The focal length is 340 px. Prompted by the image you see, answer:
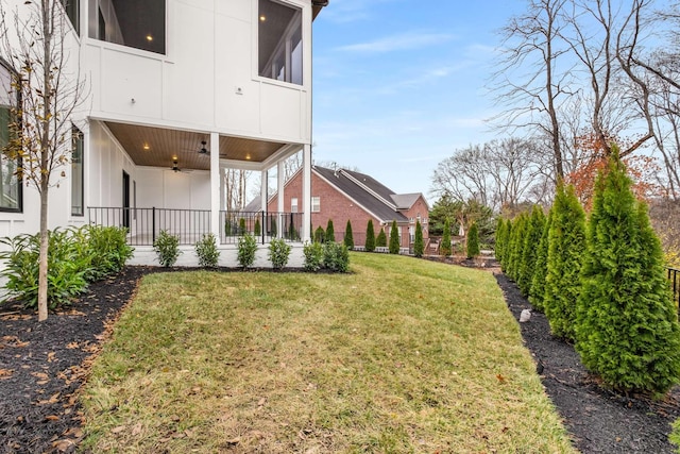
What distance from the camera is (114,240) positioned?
6.13 meters

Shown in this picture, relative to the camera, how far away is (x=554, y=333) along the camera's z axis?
4.60 metres

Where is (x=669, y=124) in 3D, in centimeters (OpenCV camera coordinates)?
(1512, -467, 1578)

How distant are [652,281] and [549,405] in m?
1.41

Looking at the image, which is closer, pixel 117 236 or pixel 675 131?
pixel 117 236

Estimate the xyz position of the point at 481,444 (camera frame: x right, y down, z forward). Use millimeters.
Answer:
(962, 1478, 2336)

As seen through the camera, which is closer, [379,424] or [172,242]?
[379,424]

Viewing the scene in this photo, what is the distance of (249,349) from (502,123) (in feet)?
46.1

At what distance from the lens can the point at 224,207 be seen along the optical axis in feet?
85.0

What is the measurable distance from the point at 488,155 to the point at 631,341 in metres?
31.1

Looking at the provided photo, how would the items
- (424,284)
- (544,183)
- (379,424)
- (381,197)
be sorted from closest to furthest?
1. (379,424)
2. (424,284)
3. (544,183)
4. (381,197)

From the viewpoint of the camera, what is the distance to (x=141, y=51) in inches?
268

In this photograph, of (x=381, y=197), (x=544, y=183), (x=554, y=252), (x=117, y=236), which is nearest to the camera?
(x=554, y=252)

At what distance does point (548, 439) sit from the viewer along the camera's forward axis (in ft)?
7.91

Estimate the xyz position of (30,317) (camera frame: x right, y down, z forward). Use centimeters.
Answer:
(-322, 94, 358)

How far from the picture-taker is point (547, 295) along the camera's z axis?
4.87 meters

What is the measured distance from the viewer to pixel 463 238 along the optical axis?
77.7 ft

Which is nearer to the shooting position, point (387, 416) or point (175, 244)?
point (387, 416)

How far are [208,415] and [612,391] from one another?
11.3 ft

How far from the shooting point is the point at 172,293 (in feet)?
17.0

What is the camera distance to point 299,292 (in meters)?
6.02

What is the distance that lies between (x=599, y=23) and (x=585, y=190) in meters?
5.81

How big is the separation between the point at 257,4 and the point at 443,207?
2215 centimetres
